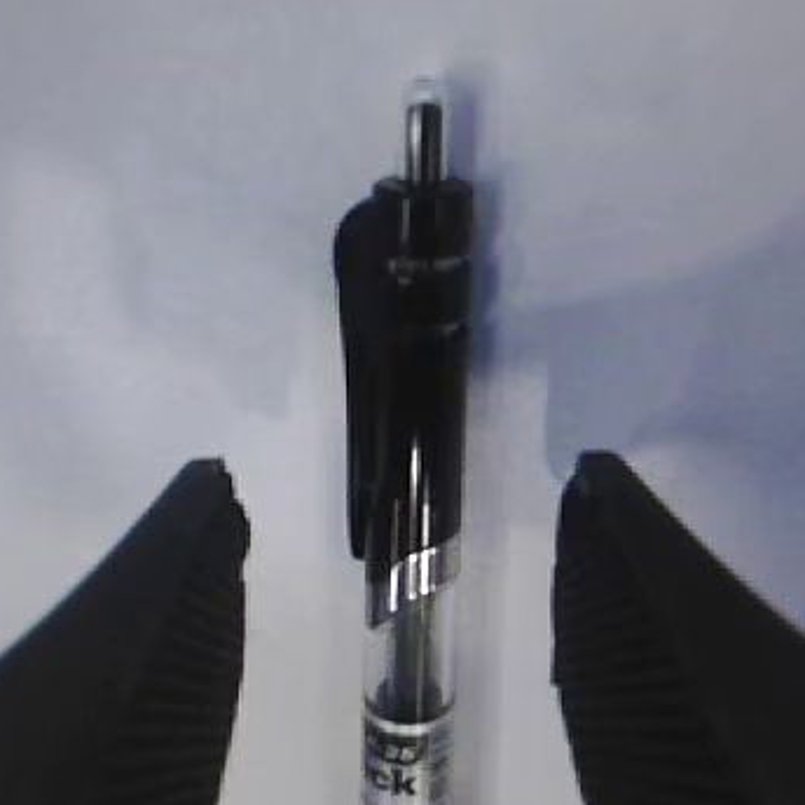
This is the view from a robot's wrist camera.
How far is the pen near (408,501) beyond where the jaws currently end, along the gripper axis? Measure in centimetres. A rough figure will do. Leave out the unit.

1

